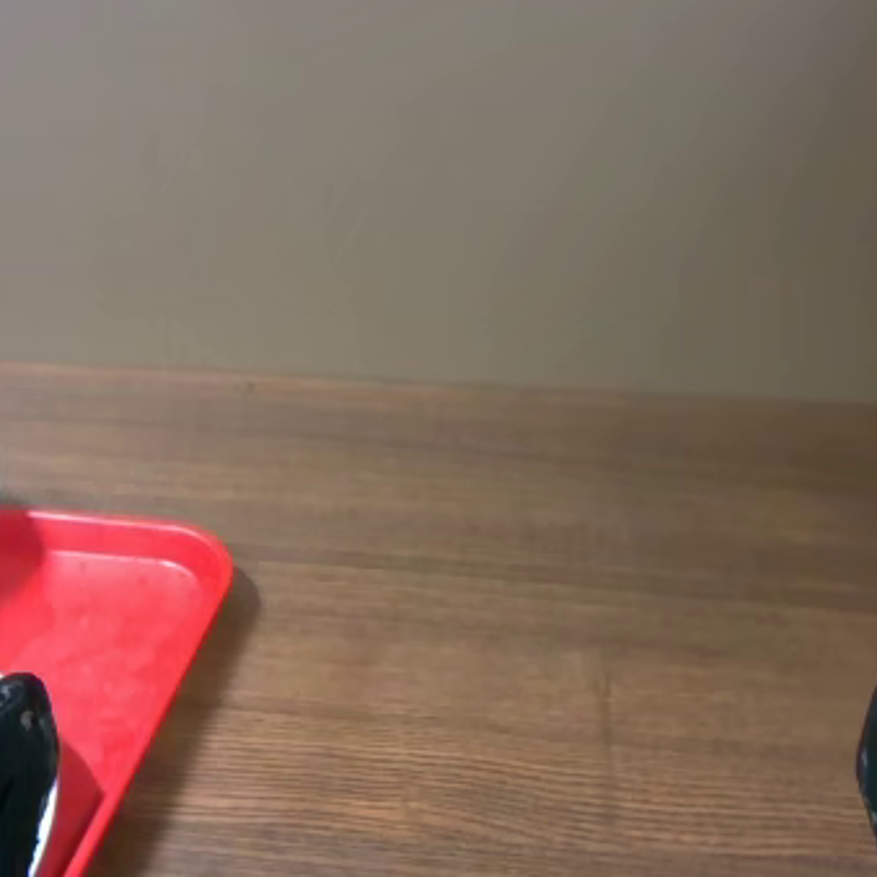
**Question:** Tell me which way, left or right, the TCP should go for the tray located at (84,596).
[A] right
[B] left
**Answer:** [B]

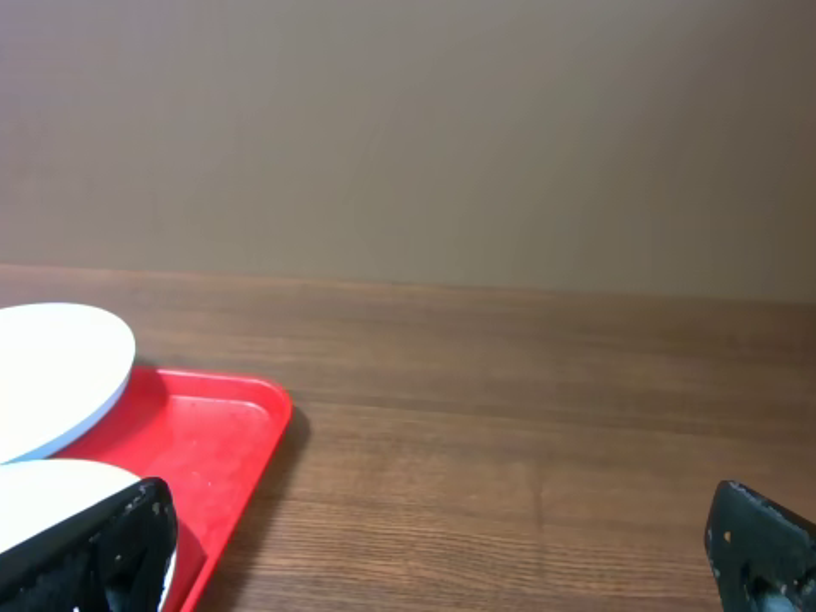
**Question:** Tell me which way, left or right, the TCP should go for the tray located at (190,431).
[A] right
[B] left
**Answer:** [B]

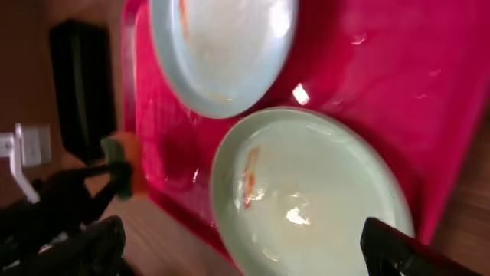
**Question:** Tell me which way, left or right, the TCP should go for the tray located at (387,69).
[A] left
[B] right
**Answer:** [B]

